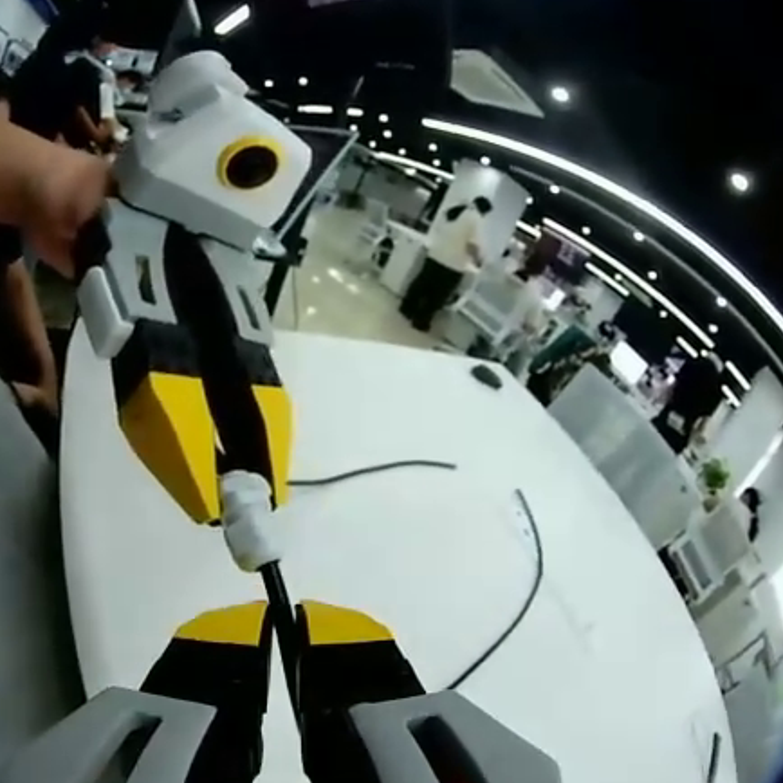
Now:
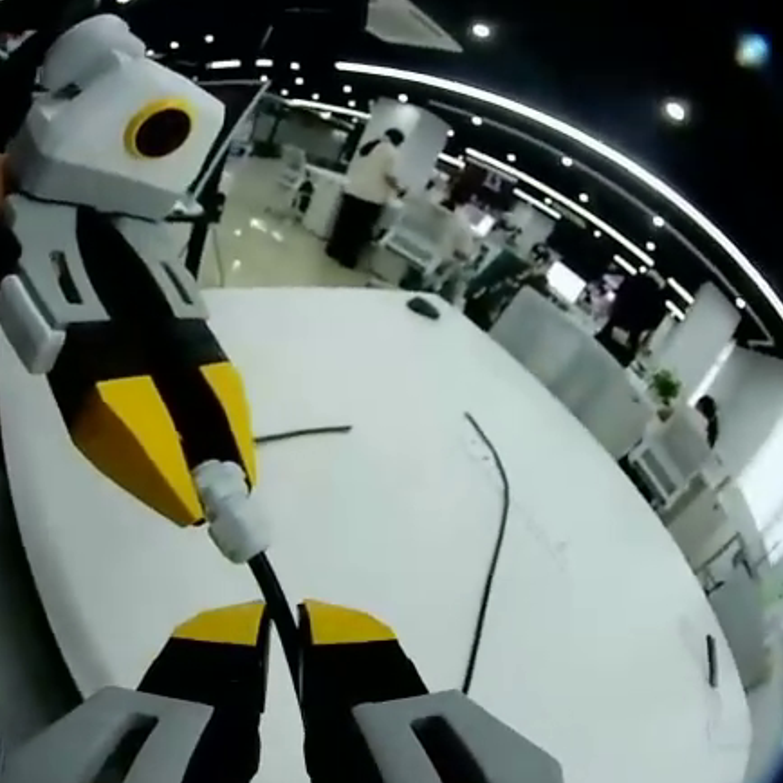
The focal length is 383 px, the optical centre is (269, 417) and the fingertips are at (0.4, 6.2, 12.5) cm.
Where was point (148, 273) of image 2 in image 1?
[223, 293]
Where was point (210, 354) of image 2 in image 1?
[264, 377]
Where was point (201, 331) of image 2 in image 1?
[261, 354]
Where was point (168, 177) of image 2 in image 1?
[253, 210]
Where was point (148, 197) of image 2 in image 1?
[233, 225]
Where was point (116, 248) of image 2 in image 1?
[198, 265]
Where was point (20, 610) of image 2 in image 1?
[45, 607]
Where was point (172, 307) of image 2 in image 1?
[238, 327]
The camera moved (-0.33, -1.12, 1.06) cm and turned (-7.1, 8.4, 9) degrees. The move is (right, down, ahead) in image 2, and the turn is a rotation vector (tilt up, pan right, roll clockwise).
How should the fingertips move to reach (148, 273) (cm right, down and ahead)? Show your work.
Same point in image 1: (223, 293)
Lens distortion: too large to triangulate
Estimated depth: about 13.4 cm
Right of the camera: about -4.6 cm
Down from the camera: about -5.5 cm
From the fingertips = (right, down, depth) - fingertips = (-4.6, -5.5, 13.4) - (0.4, 6.2, 12.5) = (-5.0, -11.7, 0.9) cm
Between the fingers? no
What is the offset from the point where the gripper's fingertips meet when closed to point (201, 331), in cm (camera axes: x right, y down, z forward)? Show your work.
Same point in image 1: (261, 354)
Lens distortion: too large to triangulate
Estimated depth: about 13.8 cm
Right of the camera = (x - centre x) * depth / focal length = (201 - 269) * 13.8 / 383 = -2.5 cm
Down from the camera = (y - centre y) * depth / focal length = (331 - 417) * 13.8 / 383 = -3.1 cm
From the fingertips = (right, down, depth) - fingertips = (-2.5, -3.1, 13.8) - (0.4, 6.2, 12.5) = (-2.9, -9.3, 1.3) cm
Between the fingers? no
